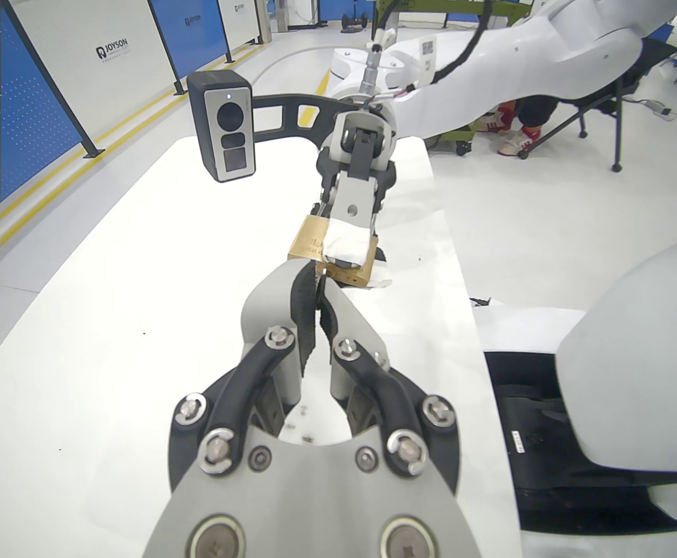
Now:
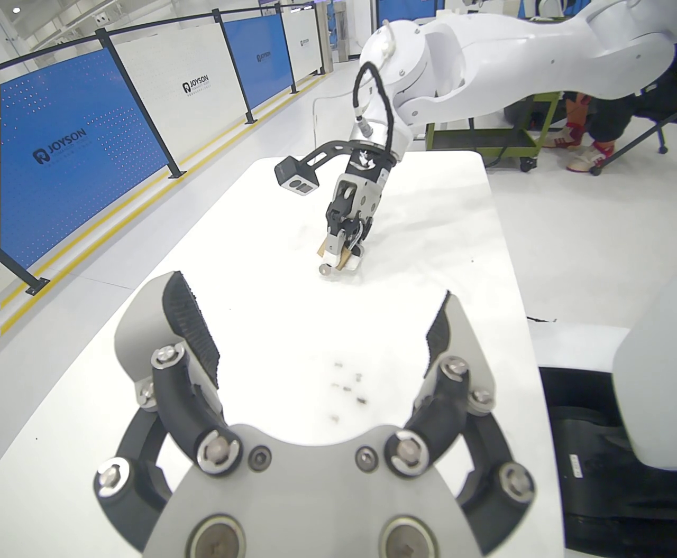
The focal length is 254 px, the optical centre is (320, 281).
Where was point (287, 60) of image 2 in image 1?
[221, 26]
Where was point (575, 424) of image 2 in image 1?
[514, 401]
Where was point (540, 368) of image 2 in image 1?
[485, 353]
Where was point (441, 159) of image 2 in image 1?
hidden
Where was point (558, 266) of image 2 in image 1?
[491, 246]
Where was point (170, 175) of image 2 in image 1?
[85, 155]
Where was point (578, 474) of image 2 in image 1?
[521, 450]
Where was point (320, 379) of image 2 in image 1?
hidden
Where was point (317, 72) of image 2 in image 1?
[254, 41]
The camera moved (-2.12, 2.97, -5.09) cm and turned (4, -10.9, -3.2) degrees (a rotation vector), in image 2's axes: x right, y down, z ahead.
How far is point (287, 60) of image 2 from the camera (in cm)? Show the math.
In image 1: (221, 26)
Lens distortion: too large to triangulate
Estimated depth ≈ 335.2 cm
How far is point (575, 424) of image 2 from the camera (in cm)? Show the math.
In image 1: (514, 401)
Lens distortion: too large to triangulate
Estimated depth ≈ 47.3 cm
